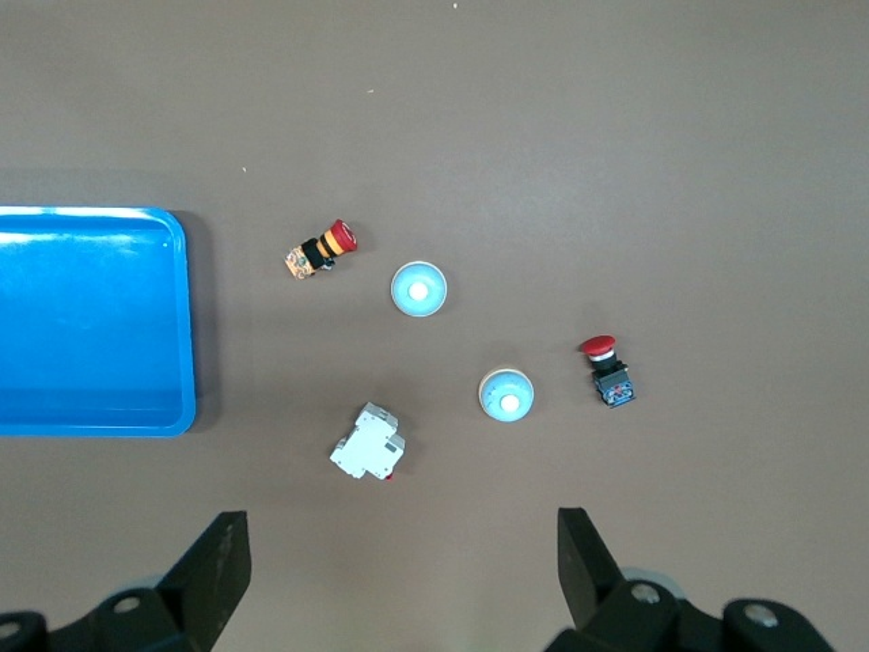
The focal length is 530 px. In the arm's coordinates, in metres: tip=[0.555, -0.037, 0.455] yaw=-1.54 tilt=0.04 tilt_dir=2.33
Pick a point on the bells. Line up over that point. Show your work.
Bells: at (418, 291)
Spot straight below the gripper: (435, 324)
Offset right in the picture ≈ -0.017 m
Offset up in the picture ≈ 0.042 m
Picture right, in the arm's axes = (cos(yaw), sin(yaw)) = (cos(-1.54), sin(-1.54)) = (0.031, -1.000)
Picture up, in the arm's axes = (-sin(yaw), cos(yaw)) = (1.000, 0.031)
Move = offset right · picture right + offset up · picture up = -0.017 · (0.031, -1.000) + 0.042 · (1.000, 0.031) = (0.041, 0.018) m
Target = tip + move = (0.555, -0.037) + (0.041, 0.018) = (0.596, -0.019) m
Distance to move = √(0.041² + 0.018²) = 0.045 m
Lined up already (within 0.02 m)? 0.045 ≥ 0.02, so no
